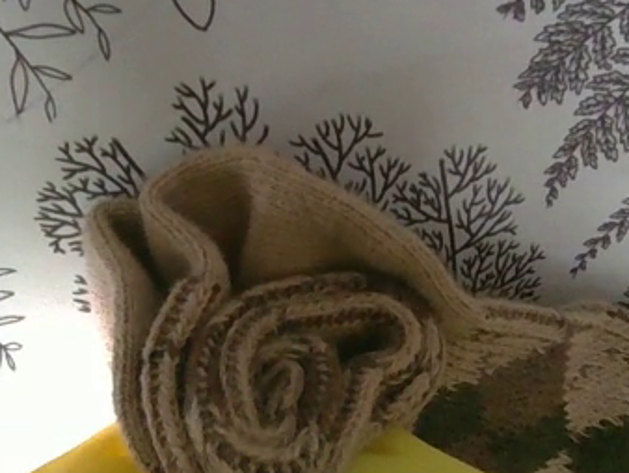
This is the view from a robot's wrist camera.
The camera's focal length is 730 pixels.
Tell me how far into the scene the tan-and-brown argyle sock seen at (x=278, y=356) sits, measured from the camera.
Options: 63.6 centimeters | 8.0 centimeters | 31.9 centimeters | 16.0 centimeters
8.0 centimeters

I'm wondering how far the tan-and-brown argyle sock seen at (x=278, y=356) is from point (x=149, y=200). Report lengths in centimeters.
2.3 centimeters

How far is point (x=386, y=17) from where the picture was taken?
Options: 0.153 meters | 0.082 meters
0.082 meters

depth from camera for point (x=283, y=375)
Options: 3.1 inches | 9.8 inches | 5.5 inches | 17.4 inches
3.1 inches

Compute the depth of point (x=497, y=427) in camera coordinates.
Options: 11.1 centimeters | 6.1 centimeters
11.1 centimeters

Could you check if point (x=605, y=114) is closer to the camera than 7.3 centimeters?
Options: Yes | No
No

